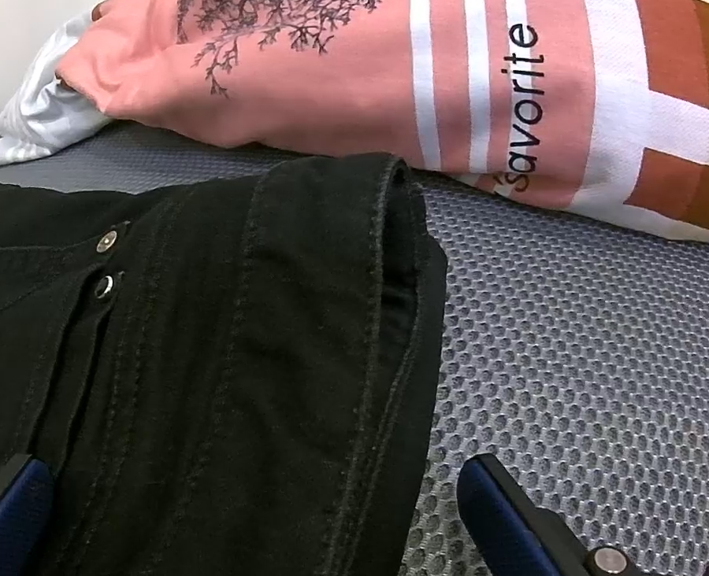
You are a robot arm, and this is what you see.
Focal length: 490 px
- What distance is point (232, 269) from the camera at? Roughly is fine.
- 12 centimetres
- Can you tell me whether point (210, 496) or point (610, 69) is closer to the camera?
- Point (210, 496)
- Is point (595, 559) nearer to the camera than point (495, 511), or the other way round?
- Point (595, 559)
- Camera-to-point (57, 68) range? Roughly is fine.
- 28 centimetres
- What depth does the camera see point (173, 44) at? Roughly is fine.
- 28 centimetres
